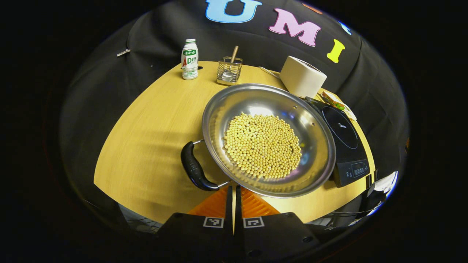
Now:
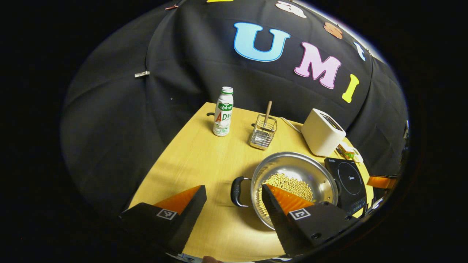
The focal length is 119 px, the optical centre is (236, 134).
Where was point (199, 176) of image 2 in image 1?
[161, 110]
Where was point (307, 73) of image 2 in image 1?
[283, 31]
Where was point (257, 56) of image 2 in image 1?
[229, 19]
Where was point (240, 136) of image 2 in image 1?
[208, 78]
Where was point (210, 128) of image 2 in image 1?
[180, 75]
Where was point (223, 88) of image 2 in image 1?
[187, 40]
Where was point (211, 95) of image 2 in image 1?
hidden
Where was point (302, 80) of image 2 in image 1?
[278, 36]
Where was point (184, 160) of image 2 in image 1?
[151, 101]
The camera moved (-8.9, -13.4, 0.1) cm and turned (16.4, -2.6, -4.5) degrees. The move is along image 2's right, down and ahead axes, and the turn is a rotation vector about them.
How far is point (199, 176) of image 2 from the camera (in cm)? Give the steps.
Match in image 1: (161, 110)
Lens distortion: too large to triangulate
Depth by eye ~ 28.5 cm
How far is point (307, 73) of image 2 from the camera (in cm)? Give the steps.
Match in image 1: (283, 31)
Lens distortion: too large to triangulate
Depth by eye ~ 55.7 cm
